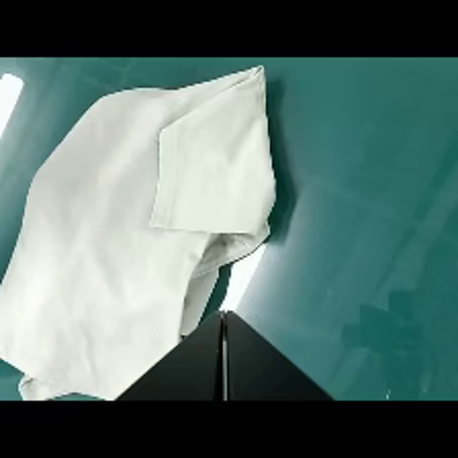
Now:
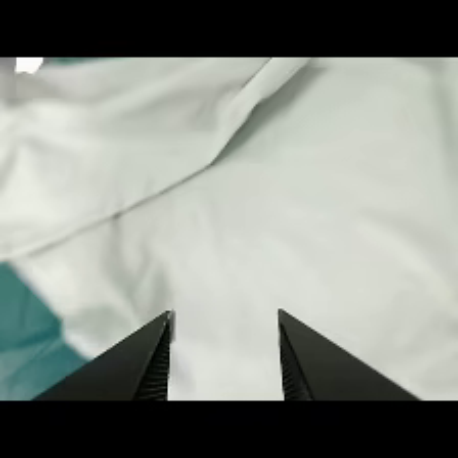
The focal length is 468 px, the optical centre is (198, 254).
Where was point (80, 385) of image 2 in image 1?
on the gripper
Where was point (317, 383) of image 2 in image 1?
on the gripper
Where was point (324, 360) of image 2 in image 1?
on the gripper
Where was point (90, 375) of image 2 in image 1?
on the gripper
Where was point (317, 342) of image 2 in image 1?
on the gripper
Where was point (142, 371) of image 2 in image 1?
on the gripper
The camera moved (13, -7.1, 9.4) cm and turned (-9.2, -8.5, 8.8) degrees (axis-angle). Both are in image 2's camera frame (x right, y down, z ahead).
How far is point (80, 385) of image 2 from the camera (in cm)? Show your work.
In image 1: it moves with the camera, so can't triangulate
Depth by eye ≈ 11.2 cm
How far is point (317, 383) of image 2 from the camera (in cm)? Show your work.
In image 1: it moves with the camera, so can't triangulate
Depth by eye ≈ 11.6 cm
